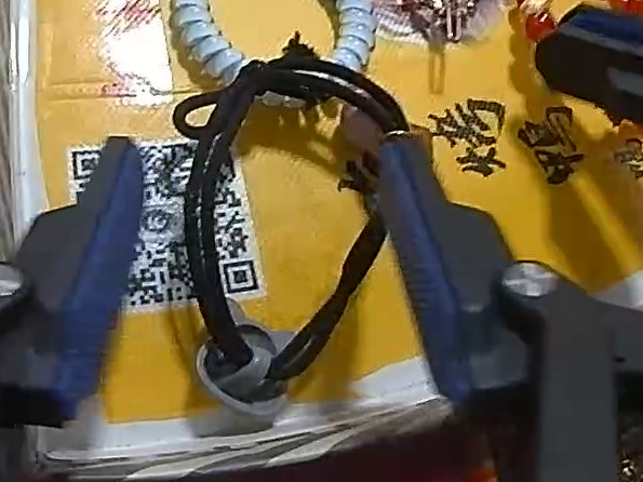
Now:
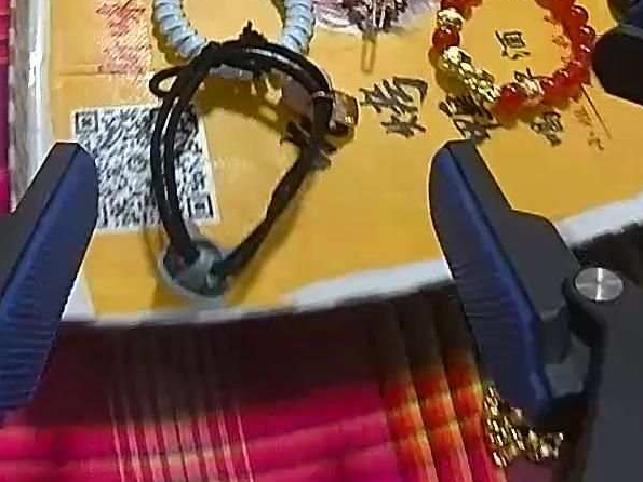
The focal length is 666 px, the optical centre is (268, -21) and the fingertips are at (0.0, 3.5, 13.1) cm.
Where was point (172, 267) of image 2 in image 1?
[212, 365]
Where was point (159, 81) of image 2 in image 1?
[187, 111]
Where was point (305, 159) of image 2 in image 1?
[375, 211]
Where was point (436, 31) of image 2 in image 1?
[511, 42]
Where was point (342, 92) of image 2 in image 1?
[413, 122]
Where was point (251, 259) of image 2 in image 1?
[312, 350]
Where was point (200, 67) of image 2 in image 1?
[243, 94]
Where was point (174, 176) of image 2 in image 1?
[212, 236]
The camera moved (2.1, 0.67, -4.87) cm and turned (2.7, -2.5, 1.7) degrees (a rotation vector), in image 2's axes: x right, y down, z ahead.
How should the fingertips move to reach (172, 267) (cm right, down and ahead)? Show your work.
Same point in image 1: (212, 365)
Lens distortion: too large to triangulate
Depth ≈ 15.9 cm
Right of the camera ≈ -2.5 cm
Down from the camera ≈ 7.4 cm
From the fingertips = (right, down, depth) − fingertips = (-2.5, 7.4, 15.9) − (0.0, 3.5, 13.1) = (-2.5, 3.9, 2.8) cm
Would closing now pinch that exact spot? no
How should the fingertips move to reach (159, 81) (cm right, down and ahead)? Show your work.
Same point in image 1: (187, 111)
Lens distortion: small
Corrected for the turn = (187, 111) rotated by (-2.7, 2.5, -1.7) degrees = (220, 145)
Parallax in y = 145 − 81 = 64 px
Pixels from centre = 145 − (-21) = 166 px
Depth = (focal length × move down − pixels from centre × move ahead) ÷ parallax = (666 × 0.67 − 166 × (-4.87)) ÷ 64 = (446.22 − (-808.42)) ÷ 64 = 1254.64 ÷ 64 = 19.6 cm
Right of the camera ≈ -3.3 cm
Down from the camera ≈ 3.1 cm
From the fingertips = (right, down, depth) − fingertips = (-3.3, 3.1, 19.6) − (0.0, 3.5, 13.1) = (-3.3, -0.4, 6.5) cm
Would closing now pinch that exact spot? no
